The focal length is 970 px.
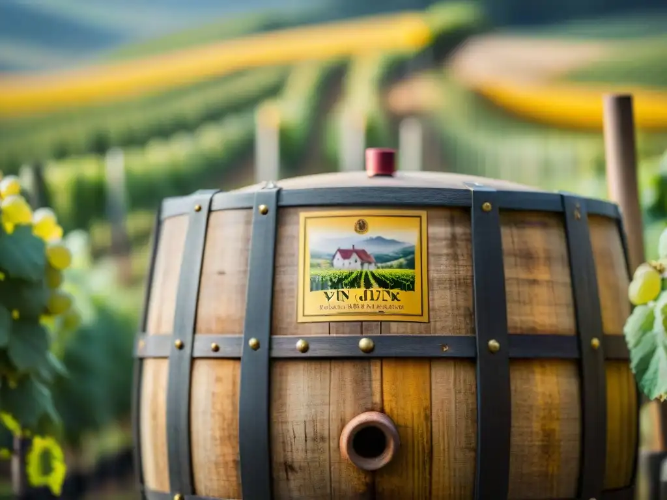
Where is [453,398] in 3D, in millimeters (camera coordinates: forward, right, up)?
(2389, 295, -364)

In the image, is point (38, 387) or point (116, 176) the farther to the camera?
point (116, 176)

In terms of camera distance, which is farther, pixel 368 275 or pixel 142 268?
pixel 142 268

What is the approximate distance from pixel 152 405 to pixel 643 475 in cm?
186

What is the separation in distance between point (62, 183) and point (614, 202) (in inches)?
252

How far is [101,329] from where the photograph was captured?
6414mm

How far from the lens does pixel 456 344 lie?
2.39 m

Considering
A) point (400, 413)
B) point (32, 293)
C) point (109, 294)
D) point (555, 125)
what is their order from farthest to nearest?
point (555, 125)
point (109, 294)
point (32, 293)
point (400, 413)

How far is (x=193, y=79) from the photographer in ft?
33.7

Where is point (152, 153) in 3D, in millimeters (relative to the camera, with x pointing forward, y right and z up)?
(9328, -1735, 922)

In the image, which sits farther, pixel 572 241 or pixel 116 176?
pixel 116 176

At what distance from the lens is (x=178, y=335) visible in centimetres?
262

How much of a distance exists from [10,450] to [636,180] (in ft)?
7.93

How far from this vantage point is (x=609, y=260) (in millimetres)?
2779

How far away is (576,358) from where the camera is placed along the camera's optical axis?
252 cm

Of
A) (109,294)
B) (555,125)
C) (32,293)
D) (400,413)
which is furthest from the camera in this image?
(555,125)

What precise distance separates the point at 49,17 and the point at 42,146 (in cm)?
129

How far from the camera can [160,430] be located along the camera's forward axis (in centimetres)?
275

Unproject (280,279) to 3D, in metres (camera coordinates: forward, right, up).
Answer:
(2.48, -0.14, -0.08)

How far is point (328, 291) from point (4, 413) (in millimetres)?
1411

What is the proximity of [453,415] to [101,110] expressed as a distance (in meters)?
8.27

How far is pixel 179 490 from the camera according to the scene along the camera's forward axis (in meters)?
2.64

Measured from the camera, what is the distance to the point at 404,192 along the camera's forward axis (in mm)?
2475
